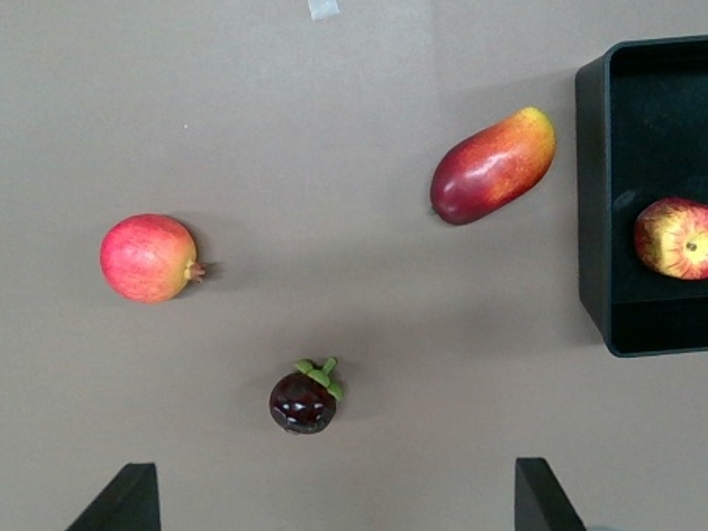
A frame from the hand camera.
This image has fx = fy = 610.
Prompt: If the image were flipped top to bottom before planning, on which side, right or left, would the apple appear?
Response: Right.

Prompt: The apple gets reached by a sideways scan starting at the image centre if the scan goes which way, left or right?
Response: Right.

